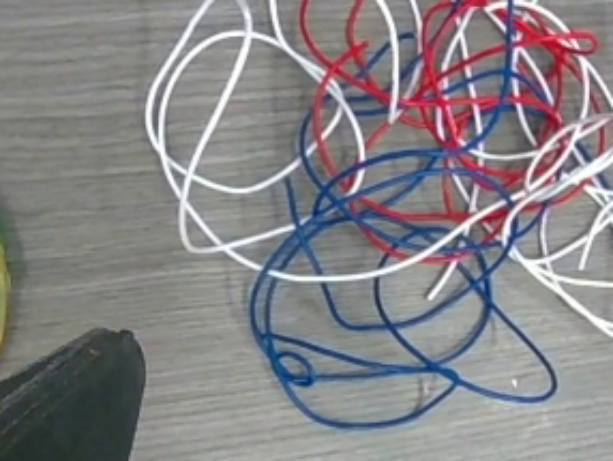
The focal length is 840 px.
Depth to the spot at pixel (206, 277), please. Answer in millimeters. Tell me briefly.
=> Depth: 290 mm.
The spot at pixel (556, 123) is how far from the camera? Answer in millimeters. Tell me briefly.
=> That's 297 mm.
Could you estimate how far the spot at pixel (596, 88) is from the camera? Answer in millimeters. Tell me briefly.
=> It's roughly 316 mm from the lens.
